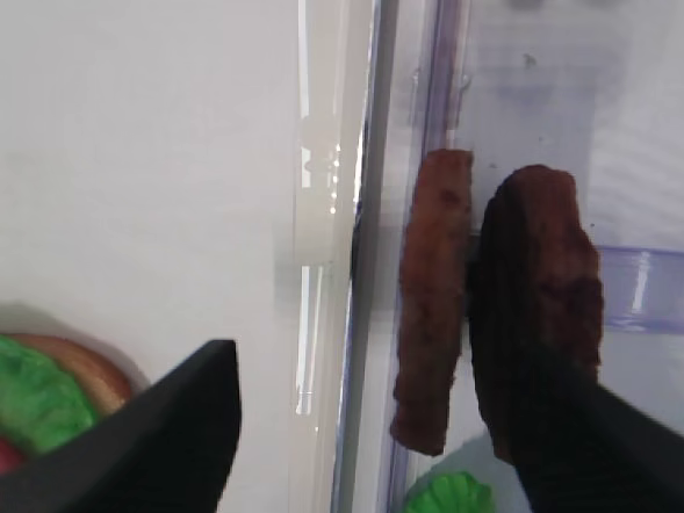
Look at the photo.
* **the outer patty located at x=541, y=290 horizontal side vs hand:** Right.
* **axial distance tip to the outer patty located at x=541, y=290:** 2.0 centimeters.
